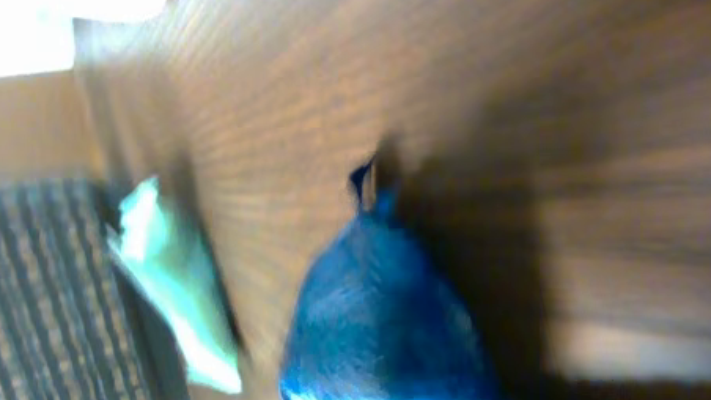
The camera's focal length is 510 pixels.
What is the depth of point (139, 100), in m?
0.370
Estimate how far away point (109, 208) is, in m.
0.578
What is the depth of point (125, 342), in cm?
59.3
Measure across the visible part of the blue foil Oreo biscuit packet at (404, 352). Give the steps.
Actual size ≈ 3.8 cm
Opposite edges: (286, 354), (482, 352)
Size in pixels = √((482 - 286)² + (354 - 352)²) = 196 px
